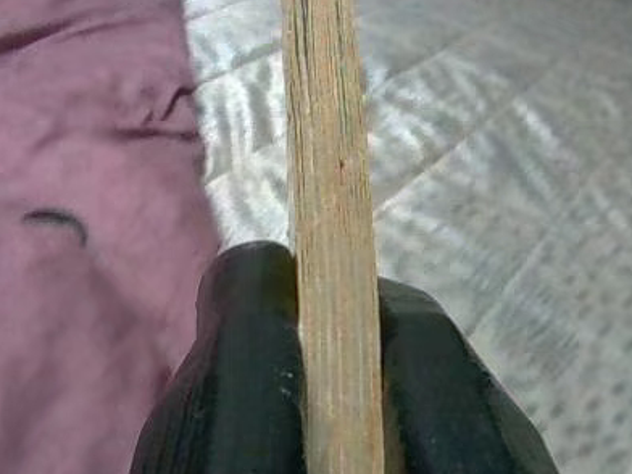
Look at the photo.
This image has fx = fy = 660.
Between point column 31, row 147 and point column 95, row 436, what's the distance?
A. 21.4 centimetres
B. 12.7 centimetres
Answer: A.
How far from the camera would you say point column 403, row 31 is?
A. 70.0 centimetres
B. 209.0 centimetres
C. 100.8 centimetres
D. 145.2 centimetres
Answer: A.
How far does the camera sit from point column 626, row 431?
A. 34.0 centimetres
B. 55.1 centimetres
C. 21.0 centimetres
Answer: A.
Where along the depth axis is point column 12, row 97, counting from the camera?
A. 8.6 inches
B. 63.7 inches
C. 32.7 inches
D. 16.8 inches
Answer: D.
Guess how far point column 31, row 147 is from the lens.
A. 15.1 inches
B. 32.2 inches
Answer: A.
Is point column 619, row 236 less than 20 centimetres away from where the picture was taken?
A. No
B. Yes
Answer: A.
